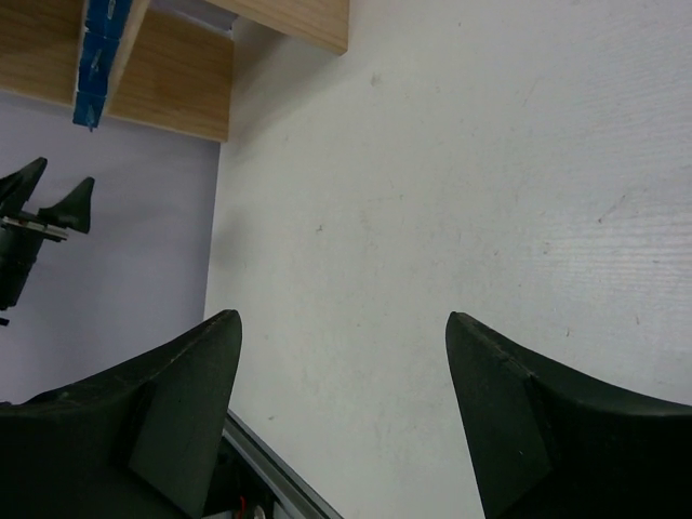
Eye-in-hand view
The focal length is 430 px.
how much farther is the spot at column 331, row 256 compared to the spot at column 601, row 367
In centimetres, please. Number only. 23.6
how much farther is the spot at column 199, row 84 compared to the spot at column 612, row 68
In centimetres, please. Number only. 52.2
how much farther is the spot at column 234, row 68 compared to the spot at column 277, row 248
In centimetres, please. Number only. 21.1
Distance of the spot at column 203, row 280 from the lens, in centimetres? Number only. 86.1
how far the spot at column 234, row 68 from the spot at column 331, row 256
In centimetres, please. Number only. 51.8
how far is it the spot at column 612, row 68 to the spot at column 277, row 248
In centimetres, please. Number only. 43.2
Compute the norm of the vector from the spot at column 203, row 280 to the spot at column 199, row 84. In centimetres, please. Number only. 37.2
